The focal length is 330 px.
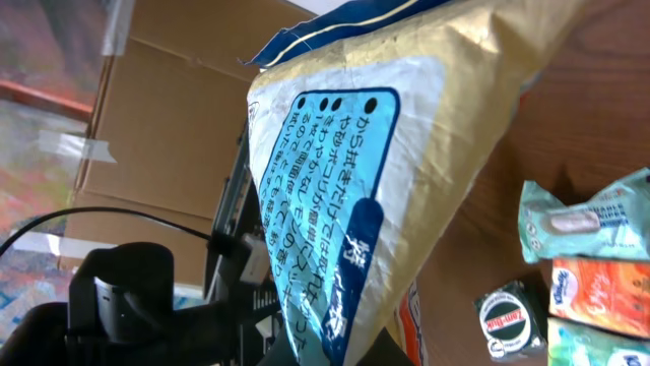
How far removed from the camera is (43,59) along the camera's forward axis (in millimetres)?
741

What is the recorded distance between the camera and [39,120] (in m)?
0.770

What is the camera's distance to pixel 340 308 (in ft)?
0.234

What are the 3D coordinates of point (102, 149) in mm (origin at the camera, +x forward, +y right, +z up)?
(812, -546, 79)

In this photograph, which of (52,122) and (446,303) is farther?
(52,122)

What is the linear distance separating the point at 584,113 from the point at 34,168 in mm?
1077

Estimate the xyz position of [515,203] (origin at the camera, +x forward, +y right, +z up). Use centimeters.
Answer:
(38.4, 22.7, -2.6)

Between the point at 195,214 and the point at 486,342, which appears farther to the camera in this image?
the point at 195,214

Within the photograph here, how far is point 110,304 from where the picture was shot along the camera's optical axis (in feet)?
0.802

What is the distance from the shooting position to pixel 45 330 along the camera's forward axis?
0.863ft

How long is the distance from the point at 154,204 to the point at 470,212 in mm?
777

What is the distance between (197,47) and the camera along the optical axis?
0.804 metres

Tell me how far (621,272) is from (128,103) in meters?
0.928

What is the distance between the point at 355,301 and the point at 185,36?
0.881 meters

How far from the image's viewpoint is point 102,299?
24.5cm

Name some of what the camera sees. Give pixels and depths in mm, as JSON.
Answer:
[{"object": "cardboard box", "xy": [174, 121], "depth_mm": 832}]

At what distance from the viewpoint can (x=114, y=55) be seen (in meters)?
0.767

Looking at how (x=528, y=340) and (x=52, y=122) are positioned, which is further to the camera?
(x=52, y=122)
